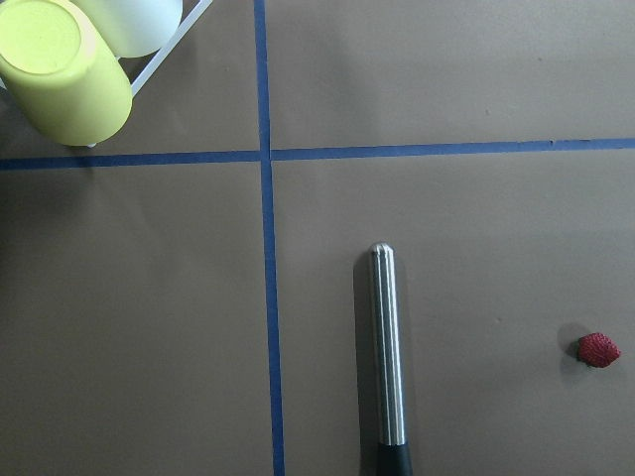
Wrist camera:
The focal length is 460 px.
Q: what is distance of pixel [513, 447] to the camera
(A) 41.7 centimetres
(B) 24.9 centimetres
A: A
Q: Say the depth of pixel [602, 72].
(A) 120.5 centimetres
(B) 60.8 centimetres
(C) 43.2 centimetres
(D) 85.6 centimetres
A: C
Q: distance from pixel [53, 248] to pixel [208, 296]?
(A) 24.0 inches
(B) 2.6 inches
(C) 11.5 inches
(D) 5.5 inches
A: D
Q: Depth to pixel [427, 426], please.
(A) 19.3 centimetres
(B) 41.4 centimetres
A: B
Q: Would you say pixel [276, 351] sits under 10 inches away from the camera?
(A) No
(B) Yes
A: A
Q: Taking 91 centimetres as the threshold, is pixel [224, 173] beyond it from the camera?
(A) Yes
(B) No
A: B
